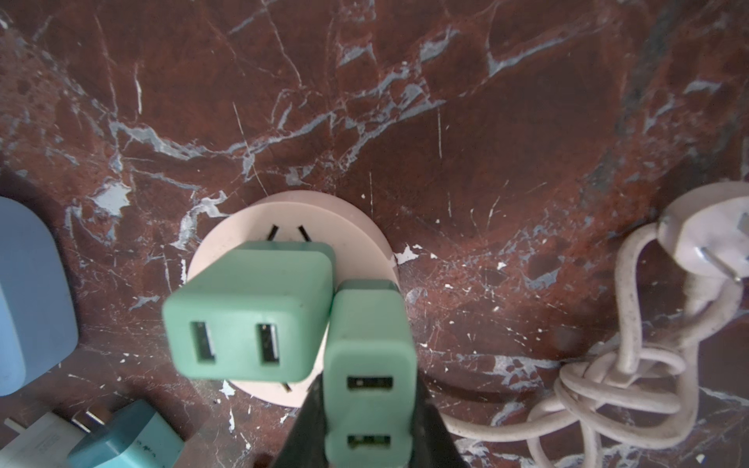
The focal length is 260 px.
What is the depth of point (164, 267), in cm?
14.9
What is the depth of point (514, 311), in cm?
15.0
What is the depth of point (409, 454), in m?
0.077
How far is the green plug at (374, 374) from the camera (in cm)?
7.0
